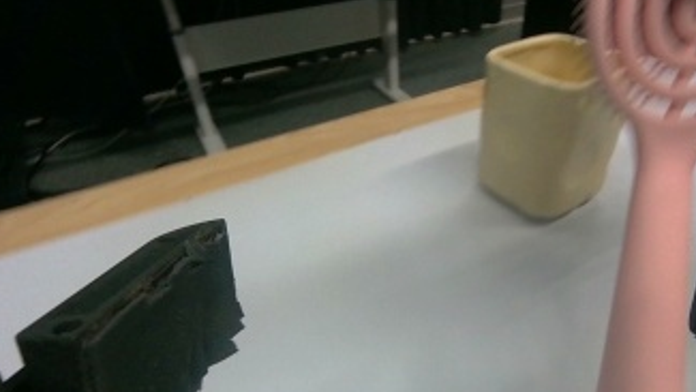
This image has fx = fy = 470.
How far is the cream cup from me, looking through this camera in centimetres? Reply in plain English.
The cream cup sits 30.4 cm from the camera.

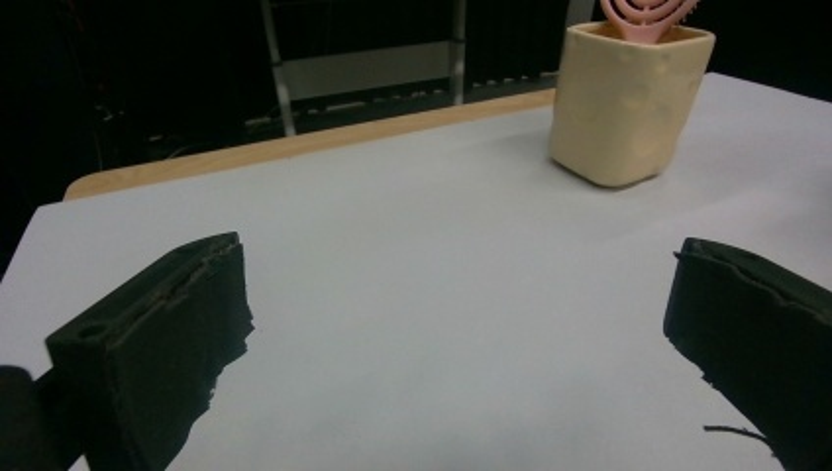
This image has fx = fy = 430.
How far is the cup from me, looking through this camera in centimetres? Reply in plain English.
The cup sits 29.8 cm from the camera.

